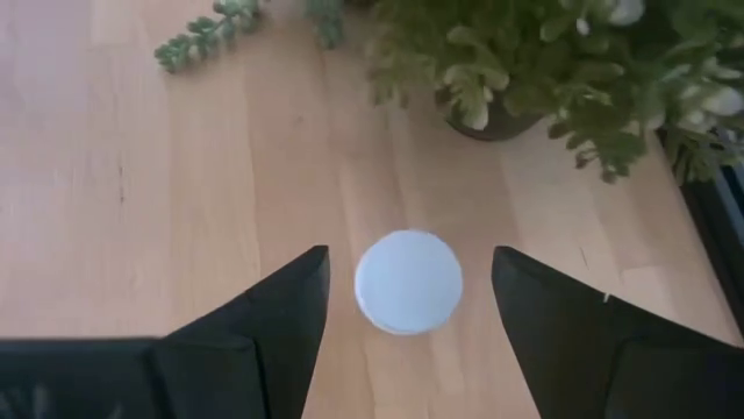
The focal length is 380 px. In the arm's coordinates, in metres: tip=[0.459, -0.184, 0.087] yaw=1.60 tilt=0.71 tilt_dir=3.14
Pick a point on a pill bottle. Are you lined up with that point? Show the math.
Pill bottle: at (408, 281)
Spot straight below the gripper: (400, 285)
Error right in the picture ≈ 0.003 m
Error up in the picture ≈ 0.002 m
Picture right, in the arm's axes = (cos(yaw), sin(yaw)) = (cos(1.60), sin(1.60)) = (-0.029, 1.000)
Picture up, in the arm's axes = (-sin(yaw), cos(yaw)) = (-1.000, -0.029)
Move = error right × picture right + error up × picture up = 0.003 × (-0.029, 1.000) + 0.002 × (-1.000, -0.029) = (-0.002, 0.003) m
Goal = tip + move = (0.459, -0.184) + (-0.002, 0.003) = (0.457, -0.181) m
Distance to move = √((-0.002)² + 0.003²) = 0.004 m
Lined up (within 0.02 m)? 0.004 < 0.02, so yes
